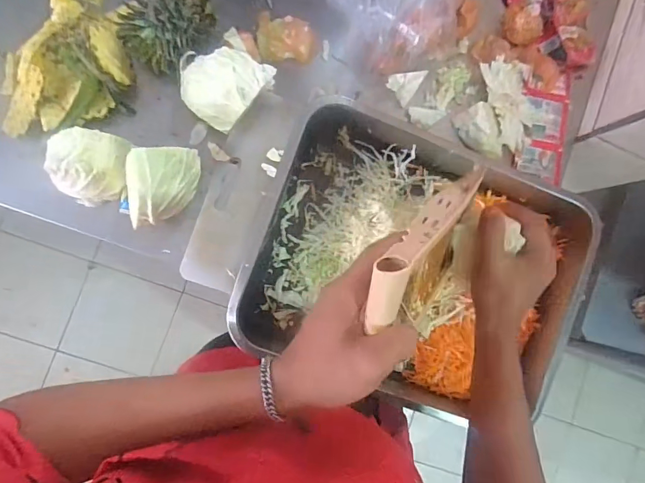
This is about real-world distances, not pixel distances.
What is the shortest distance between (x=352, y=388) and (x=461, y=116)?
19.26 inches

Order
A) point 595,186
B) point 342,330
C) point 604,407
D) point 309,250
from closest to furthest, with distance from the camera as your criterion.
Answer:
1. point 342,330
2. point 309,250
3. point 595,186
4. point 604,407

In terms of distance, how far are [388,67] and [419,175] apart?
0.518ft

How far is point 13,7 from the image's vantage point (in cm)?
55.9

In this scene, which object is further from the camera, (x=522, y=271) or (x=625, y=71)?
(x=625, y=71)

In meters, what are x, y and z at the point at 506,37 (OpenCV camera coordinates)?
(0.275, -0.305, 0.618)

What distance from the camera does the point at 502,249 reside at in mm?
398

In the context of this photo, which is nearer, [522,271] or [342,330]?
[342,330]

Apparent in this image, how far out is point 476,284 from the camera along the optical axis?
41.9 cm

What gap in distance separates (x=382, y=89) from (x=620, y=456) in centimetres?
179.5

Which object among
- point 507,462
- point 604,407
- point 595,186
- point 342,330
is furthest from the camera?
point 604,407

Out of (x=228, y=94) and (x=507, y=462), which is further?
(x=228, y=94)

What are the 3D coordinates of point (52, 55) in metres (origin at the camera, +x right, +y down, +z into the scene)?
(-0.332, -0.229, 0.509)

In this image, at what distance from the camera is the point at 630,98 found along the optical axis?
0.575 meters

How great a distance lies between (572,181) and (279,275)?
2.036ft

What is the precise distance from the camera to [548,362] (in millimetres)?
555

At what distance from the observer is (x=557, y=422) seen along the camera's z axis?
171.3cm

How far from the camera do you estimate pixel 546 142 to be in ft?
2.107

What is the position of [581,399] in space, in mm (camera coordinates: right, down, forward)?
(1039, 636, 1639)

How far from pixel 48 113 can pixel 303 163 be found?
0.332m

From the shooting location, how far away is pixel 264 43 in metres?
0.581

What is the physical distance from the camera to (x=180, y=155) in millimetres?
547

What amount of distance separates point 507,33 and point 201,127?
469 mm
